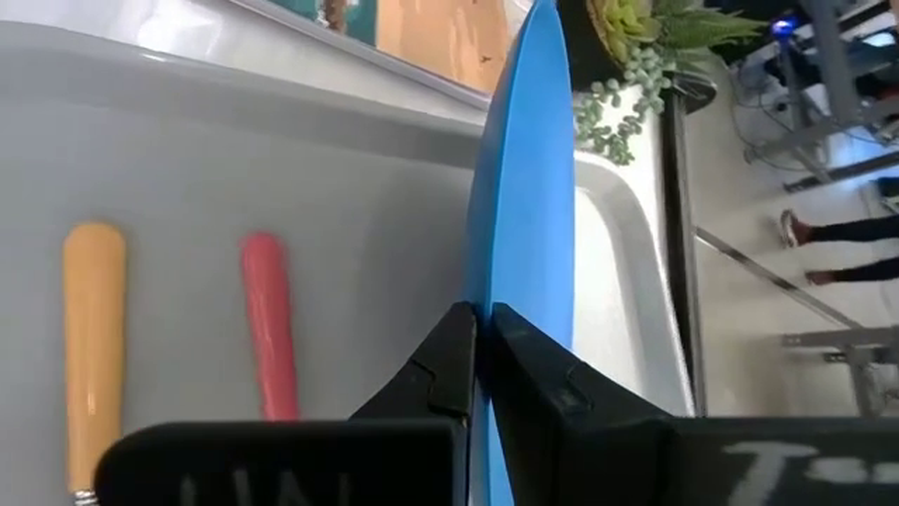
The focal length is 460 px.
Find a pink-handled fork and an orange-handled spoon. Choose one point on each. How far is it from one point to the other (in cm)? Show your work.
Pink-handled fork: pixel (268, 338), depth ≈ 20.5 cm
Orange-handled spoon: pixel (93, 345), depth ≈ 16.6 cm
Difference in the image plane ≈ 5.0 cm
Depth difference = 20.5 - 16.6 = 3.9 cm
Straight-line distance = √(difference in the image plane² + depth difference²) = √(5.0² + 3.9²) = 6.3 cm
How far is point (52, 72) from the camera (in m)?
0.178
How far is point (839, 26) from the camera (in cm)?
289.6
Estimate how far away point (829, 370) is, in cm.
290.5
